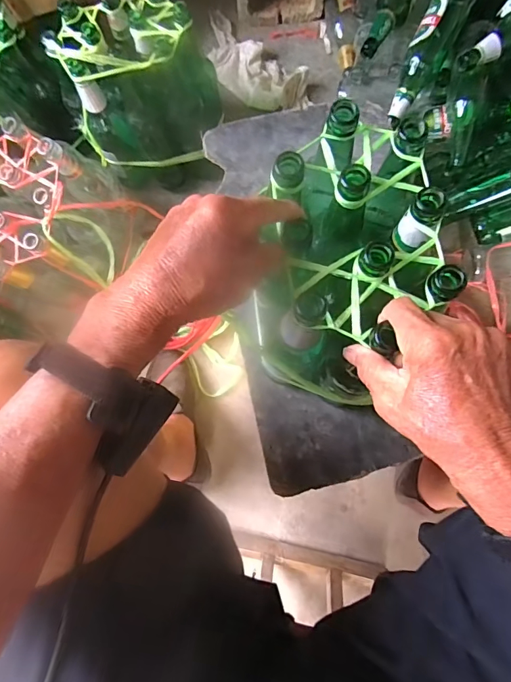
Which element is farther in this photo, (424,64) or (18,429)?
(424,64)

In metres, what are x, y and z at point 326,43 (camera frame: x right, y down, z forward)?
(0.158, -0.659, 0.937)

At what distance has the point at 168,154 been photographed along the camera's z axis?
79.8 centimetres

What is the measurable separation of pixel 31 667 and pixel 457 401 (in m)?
0.34

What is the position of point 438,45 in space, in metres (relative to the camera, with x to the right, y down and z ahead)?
(0.330, -0.532, 0.753)

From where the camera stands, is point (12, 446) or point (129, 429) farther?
point (129, 429)

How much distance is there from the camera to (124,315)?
0.27 metres

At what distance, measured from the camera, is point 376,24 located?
30.16 inches

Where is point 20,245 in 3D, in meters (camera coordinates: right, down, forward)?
(-0.345, -0.140, 0.630)

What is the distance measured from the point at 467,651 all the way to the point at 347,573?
1.309ft

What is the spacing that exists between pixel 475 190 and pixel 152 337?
77.0cm

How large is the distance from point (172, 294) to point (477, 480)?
228 millimetres

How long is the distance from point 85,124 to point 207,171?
0.768ft

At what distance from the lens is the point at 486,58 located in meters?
0.69

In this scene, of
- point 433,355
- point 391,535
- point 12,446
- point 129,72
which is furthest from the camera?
point 391,535

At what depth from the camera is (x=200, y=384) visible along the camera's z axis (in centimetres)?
81.0

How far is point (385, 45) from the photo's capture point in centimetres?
84.5

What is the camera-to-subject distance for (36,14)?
30.69 inches

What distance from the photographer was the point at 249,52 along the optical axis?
91.0 centimetres

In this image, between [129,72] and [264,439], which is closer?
[264,439]

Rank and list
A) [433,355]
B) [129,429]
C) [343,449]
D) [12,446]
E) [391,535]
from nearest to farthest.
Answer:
[12,446], [433,355], [129,429], [343,449], [391,535]

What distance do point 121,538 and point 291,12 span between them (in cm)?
109.5

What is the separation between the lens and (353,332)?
341 mm
